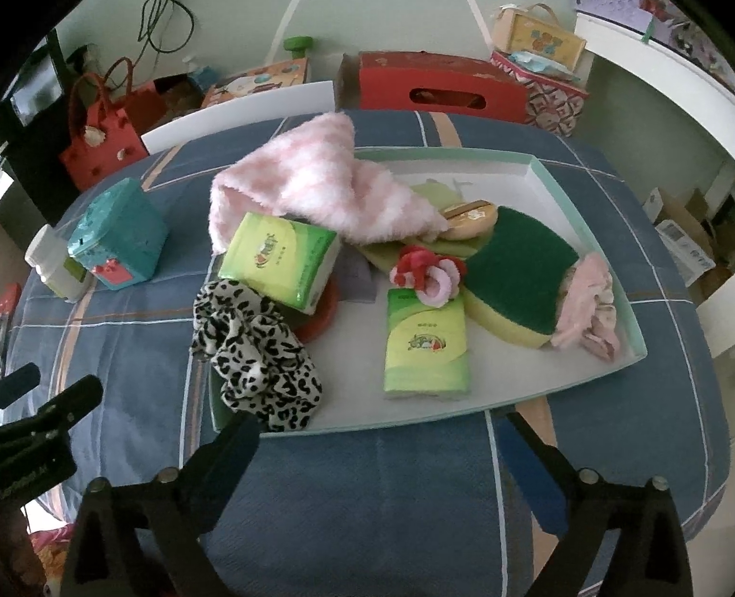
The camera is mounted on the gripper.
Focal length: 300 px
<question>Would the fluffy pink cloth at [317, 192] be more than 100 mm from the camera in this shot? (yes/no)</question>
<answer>yes</answer>
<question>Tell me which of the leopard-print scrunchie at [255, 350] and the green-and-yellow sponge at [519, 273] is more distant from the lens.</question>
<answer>green-and-yellow sponge</answer>
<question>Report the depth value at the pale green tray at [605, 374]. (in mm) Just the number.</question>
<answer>140</answer>
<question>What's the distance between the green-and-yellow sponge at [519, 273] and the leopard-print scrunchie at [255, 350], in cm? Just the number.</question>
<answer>16.6</answer>
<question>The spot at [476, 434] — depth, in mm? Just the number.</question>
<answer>154</answer>
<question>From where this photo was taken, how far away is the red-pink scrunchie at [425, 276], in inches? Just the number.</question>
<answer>6.3</answer>
